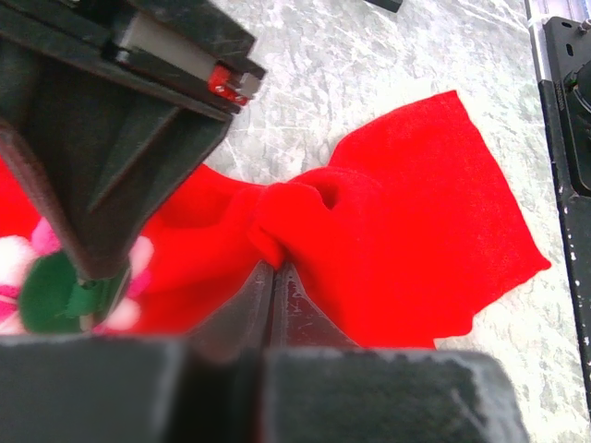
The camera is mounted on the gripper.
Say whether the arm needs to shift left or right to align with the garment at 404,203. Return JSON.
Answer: {"value": "right"}
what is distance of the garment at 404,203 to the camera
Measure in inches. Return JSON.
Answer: {"value_in": 10.9}
